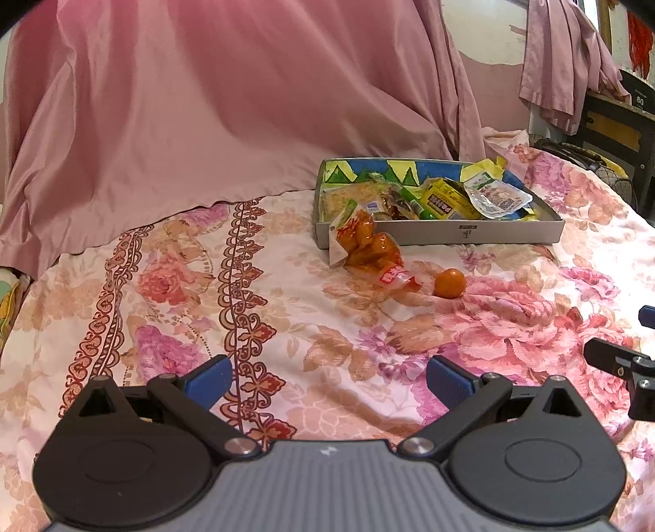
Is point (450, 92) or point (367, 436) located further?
point (450, 92)

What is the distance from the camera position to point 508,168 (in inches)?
18.99

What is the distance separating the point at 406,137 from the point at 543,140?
45.8cm

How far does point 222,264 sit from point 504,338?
31.0cm

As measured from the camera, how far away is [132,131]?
1.429ft

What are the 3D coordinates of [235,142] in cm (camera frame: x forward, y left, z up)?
(51.5, 18.0, 27.2)

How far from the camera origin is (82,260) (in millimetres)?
342

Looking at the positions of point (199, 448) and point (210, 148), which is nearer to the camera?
point (199, 448)

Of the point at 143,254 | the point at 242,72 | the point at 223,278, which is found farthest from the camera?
the point at 242,72

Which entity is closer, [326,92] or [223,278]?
[223,278]

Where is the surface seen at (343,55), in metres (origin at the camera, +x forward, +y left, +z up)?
(0.378, -0.022, 0.361)

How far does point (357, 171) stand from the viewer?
0.52 metres

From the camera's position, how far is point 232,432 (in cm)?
6.4

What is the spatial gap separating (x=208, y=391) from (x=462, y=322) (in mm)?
231

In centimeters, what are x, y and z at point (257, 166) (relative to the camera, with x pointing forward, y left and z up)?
(52.4, 13.3, 21.9)

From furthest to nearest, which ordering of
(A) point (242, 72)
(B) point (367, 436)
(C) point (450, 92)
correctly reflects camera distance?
(C) point (450, 92) > (A) point (242, 72) > (B) point (367, 436)

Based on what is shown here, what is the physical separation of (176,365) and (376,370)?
6.48 inches

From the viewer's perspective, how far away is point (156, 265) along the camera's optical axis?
12.96 inches

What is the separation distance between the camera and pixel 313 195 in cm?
46.5

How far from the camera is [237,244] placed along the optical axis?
1.207ft

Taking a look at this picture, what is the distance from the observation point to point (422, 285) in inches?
11.80

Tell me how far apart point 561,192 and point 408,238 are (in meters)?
0.37

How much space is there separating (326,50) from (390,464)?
490 millimetres
